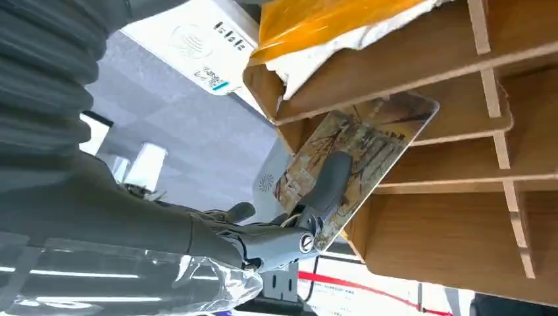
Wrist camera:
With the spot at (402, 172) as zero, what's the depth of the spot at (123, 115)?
83.5 inches.
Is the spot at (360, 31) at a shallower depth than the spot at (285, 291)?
Yep.
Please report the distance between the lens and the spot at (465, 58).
3.9 inches.
